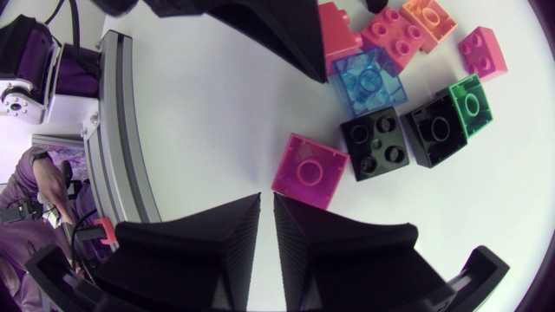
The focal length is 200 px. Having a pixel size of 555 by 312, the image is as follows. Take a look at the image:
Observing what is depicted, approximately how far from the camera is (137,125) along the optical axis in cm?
16.9

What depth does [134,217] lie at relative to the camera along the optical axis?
13.5 centimetres

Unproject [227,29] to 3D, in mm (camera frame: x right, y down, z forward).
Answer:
(-34, -91, 134)

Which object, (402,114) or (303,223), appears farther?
(402,114)

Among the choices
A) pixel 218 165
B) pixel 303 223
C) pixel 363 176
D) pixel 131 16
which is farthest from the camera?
pixel 131 16

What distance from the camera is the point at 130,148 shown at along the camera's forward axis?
15.5cm

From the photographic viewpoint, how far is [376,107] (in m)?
0.089

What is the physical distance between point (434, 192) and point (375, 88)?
0.079m

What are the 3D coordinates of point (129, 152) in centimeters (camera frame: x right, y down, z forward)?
(-13.4, 0.7, 15.3)

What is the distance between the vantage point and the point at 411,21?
0.251 ft

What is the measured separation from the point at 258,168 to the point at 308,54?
83 mm

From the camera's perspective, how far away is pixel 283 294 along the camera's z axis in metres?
0.126

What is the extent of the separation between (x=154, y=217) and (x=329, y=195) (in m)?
0.157

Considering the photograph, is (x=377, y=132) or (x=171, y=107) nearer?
(x=377, y=132)

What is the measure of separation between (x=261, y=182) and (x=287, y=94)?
0.059m

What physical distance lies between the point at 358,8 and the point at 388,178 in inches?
4.58

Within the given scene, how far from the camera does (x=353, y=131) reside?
0.092 m

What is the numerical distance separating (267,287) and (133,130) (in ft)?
0.623

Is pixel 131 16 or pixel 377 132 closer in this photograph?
pixel 377 132

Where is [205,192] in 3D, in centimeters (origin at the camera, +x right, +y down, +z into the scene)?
(-4.9, 3.6, 14.3)

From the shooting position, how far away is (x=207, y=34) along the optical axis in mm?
140

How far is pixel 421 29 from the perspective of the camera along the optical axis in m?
0.075

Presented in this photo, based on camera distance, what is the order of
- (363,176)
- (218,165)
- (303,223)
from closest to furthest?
(303,223)
(363,176)
(218,165)
